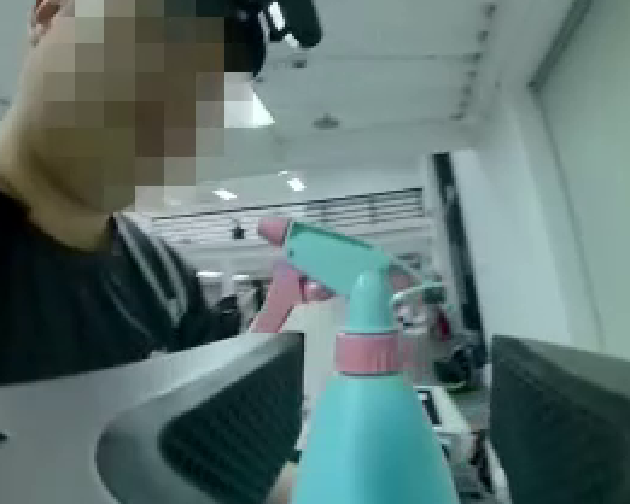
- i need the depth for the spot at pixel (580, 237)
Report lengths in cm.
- about 185.7 cm
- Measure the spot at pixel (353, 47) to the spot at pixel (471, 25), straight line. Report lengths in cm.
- about 81.0 cm
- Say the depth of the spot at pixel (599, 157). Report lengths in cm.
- about 146.1 cm
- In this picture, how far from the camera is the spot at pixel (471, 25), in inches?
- about 73.6 in
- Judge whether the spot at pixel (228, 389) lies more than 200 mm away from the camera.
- no
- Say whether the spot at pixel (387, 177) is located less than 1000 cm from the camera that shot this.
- yes
